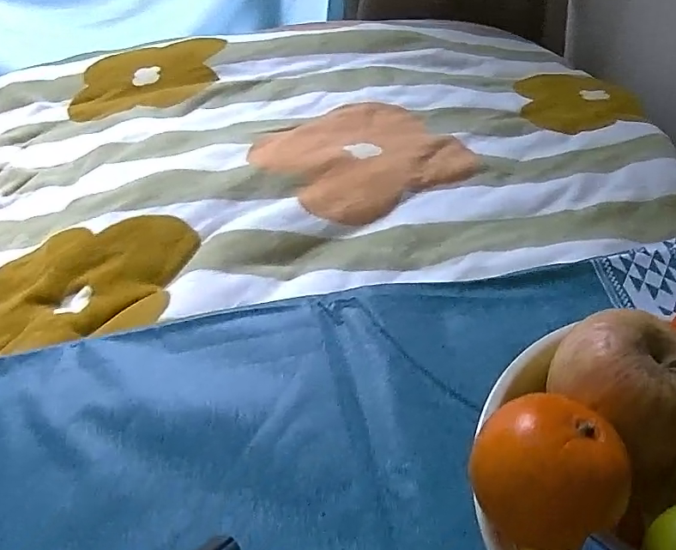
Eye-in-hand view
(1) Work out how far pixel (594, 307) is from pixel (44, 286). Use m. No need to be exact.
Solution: Roughly 0.58 m.
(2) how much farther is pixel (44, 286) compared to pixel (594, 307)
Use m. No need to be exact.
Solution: Roughly 0.32 m.
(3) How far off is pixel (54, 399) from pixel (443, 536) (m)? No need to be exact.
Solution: Roughly 0.21 m.
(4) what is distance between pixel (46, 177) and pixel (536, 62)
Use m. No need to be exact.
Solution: Roughly 0.87 m.
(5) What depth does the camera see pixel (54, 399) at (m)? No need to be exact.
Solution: Roughly 0.31 m.
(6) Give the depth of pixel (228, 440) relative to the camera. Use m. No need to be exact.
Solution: Roughly 0.28 m.
